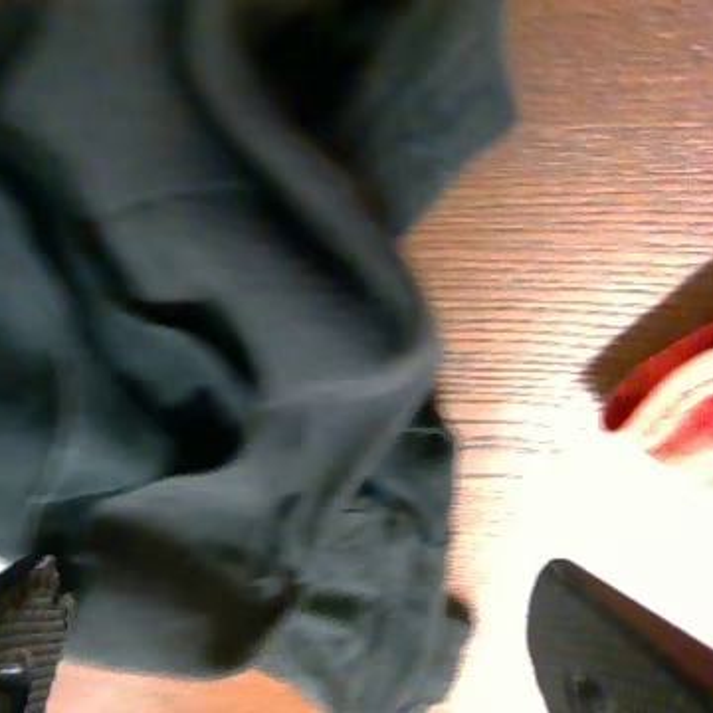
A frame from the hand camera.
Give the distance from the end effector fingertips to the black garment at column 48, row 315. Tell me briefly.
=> It measures 111 mm.
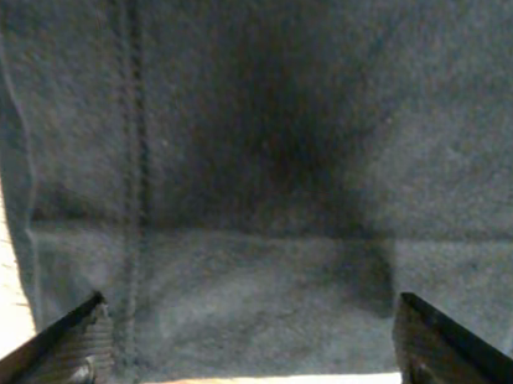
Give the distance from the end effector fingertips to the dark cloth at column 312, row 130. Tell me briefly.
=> It measures 46 mm.
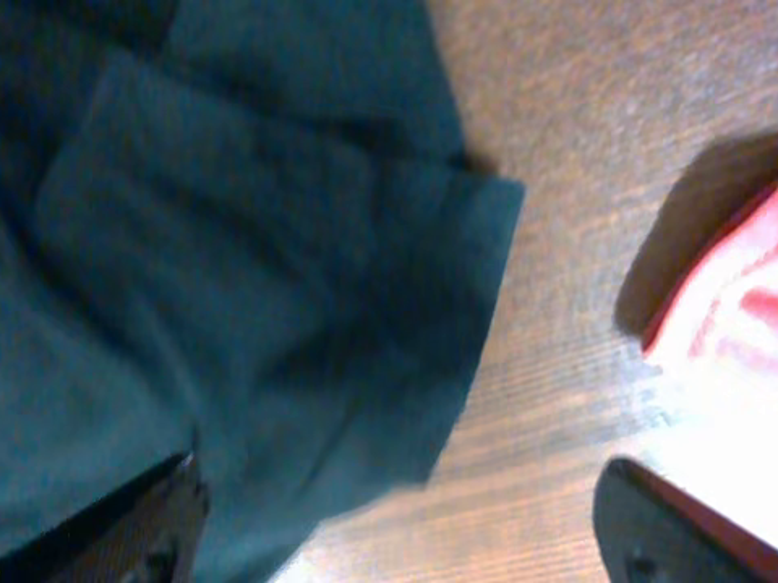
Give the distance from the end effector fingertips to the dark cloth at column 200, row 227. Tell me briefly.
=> It measures 95 mm.
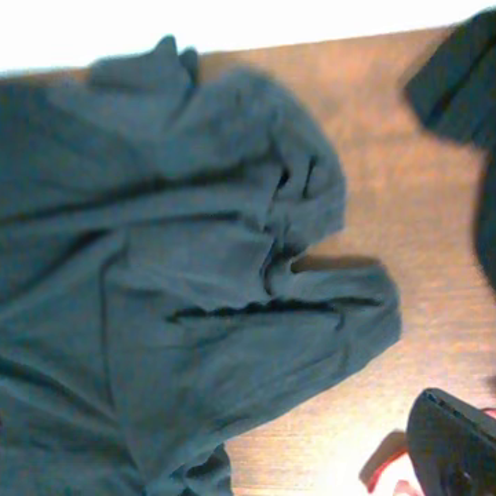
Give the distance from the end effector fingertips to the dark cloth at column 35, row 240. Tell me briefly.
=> It measures 360 mm.
